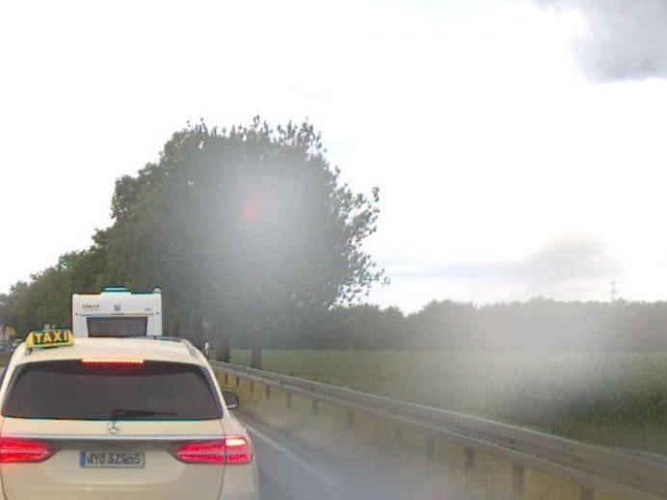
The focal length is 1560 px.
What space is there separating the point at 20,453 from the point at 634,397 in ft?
87.6

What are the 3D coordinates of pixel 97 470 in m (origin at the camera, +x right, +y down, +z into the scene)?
(-1.33, 1.19, 8.67)

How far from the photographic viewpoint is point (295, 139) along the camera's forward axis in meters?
73.3

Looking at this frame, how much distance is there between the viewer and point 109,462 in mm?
8563

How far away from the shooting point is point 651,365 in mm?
34596

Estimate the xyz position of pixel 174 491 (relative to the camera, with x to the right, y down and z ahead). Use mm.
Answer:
(-881, 1283, 8600)

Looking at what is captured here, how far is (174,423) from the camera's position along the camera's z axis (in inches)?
340

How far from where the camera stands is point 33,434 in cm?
848

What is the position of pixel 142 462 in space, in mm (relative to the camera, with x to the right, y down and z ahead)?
(-1065, 1132, 8598)

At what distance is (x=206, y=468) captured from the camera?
867cm

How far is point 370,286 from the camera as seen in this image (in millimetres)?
71275

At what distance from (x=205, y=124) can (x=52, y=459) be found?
207ft

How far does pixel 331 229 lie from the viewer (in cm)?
6977

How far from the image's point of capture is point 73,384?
8760mm
